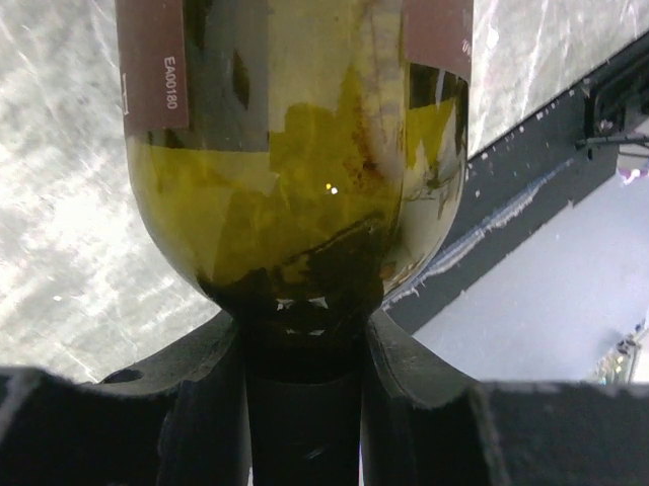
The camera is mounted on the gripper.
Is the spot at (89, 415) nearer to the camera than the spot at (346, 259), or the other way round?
The spot at (89, 415).

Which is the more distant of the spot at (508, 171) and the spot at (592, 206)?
The spot at (592, 206).

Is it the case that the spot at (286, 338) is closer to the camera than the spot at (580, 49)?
Yep.

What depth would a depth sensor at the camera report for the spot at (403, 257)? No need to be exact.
Approx. 87mm.

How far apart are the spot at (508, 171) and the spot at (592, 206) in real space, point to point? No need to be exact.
Approx. 161mm.

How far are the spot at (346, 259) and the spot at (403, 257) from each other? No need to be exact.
Approx. 14mm.

